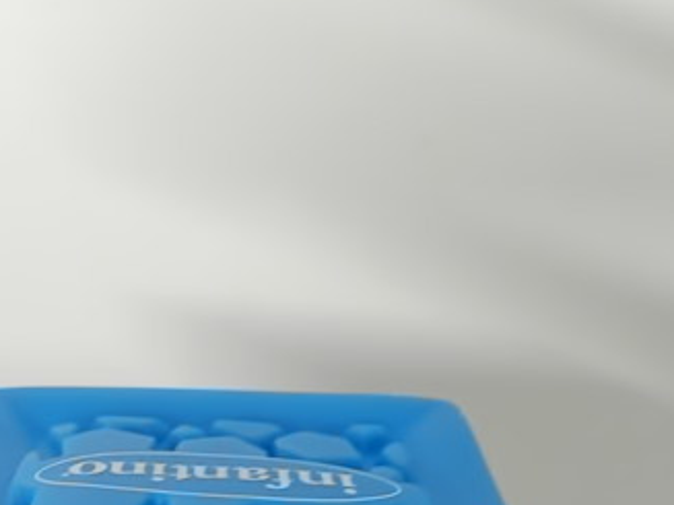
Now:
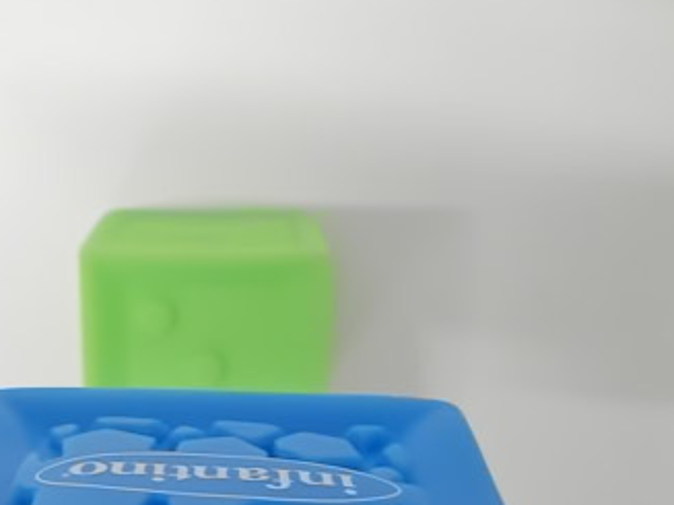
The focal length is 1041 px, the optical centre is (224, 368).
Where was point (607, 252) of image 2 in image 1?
out of view
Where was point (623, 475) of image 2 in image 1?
out of view
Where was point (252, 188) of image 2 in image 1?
out of view
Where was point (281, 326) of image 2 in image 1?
out of view
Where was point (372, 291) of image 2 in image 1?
out of view
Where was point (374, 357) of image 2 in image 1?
out of view
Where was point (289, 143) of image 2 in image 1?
out of view
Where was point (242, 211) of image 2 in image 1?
out of view
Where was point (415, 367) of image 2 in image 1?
out of view
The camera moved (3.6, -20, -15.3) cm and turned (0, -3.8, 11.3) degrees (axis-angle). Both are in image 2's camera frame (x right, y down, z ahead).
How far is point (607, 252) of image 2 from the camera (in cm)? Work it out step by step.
Match in image 1: out of view, so can't triangulate
Depth by eye ≈ 26.8 cm
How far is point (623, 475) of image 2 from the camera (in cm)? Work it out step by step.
Match in image 1: out of view, so can't triangulate
Depth by eye ≈ 28.5 cm
